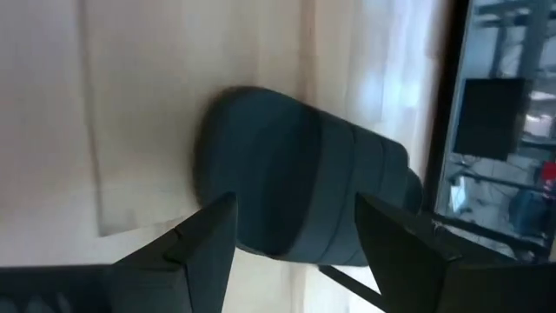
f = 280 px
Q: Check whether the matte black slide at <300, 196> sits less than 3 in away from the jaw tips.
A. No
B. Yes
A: B.
